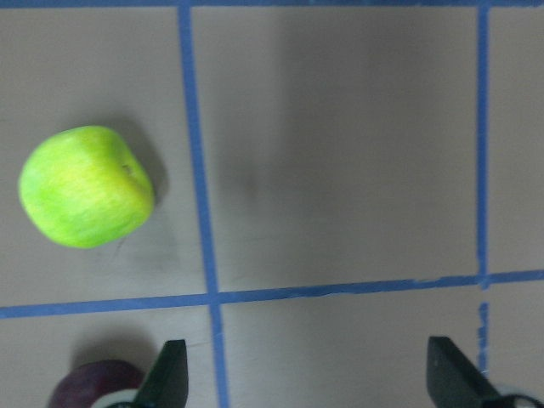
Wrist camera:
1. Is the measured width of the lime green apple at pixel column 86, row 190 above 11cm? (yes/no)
No.
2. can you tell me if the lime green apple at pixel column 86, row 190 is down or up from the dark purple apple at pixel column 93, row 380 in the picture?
Up.
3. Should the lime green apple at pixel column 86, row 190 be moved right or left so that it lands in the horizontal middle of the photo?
Right.
